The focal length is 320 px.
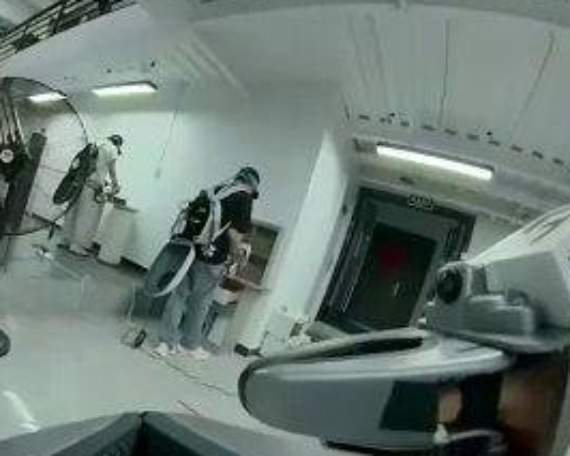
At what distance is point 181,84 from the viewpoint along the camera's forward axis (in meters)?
4.247

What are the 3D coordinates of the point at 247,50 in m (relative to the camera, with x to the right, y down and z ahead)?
(-0.278, -1.831, 3.245)

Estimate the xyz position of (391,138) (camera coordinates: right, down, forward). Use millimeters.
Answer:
(1325, -1087, 4223)

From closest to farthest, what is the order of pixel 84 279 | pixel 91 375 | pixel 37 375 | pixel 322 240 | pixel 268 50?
pixel 37 375 < pixel 91 375 < pixel 84 279 < pixel 268 50 < pixel 322 240

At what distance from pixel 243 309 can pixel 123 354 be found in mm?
1350

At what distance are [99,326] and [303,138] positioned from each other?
275.4 cm

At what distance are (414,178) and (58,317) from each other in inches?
214.70

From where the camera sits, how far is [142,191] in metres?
4.045

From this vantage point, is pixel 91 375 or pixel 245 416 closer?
pixel 91 375

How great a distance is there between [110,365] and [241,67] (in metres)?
3.346

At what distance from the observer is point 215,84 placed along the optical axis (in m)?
4.071

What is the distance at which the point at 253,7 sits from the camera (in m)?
2.356

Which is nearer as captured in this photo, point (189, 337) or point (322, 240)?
point (189, 337)

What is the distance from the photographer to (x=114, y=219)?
369.0cm

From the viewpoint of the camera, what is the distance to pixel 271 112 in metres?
3.748

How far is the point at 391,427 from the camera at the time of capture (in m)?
0.113

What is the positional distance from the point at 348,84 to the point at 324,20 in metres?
1.012

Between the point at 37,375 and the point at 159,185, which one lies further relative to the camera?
the point at 159,185

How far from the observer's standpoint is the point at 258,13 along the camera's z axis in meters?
2.352

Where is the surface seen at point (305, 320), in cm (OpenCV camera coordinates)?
(24.9, 98.3, 358.9)

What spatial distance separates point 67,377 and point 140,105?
4.186 m

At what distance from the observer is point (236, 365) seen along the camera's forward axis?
2.809 metres

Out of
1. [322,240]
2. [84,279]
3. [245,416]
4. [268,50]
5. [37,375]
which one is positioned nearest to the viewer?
[37,375]
